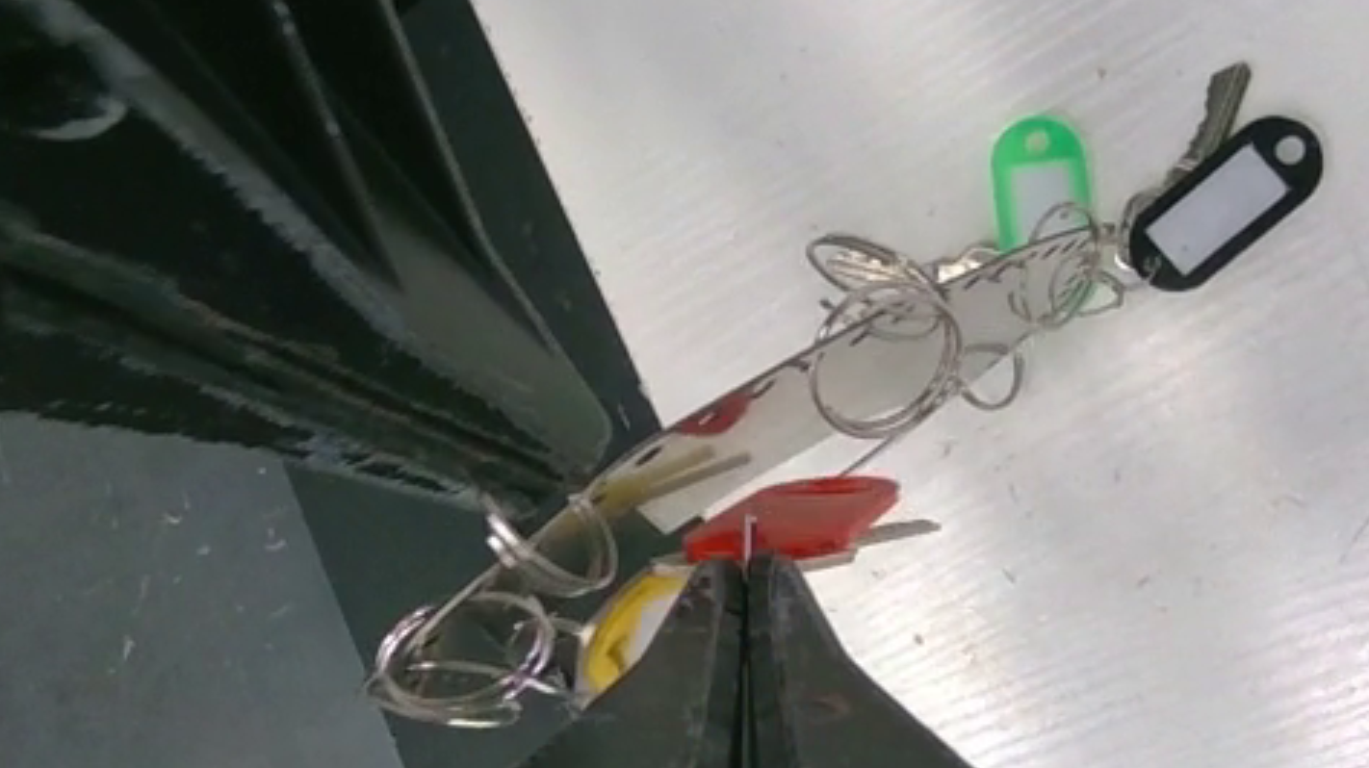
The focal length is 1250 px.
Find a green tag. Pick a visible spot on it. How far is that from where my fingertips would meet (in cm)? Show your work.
Where the fingertips would meet: pixel (747, 582), depth ≈ 14.9 cm
Green tag: pixel (1041, 168), depth ≈ 30.2 cm
Forward = object depth − fingertip depth = 30.2 − 14.9 = 15.3 cm
Right of the fingertips ≈ 7.0 cm
Down from the fingertips ≈ -8.2 cm
Distance = √(forward² + right² + down²) = √(15.3² + 7.0² + (-8.2)²) = 18.7 cm
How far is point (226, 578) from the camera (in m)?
0.41
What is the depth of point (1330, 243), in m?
0.28
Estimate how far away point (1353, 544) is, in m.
0.28
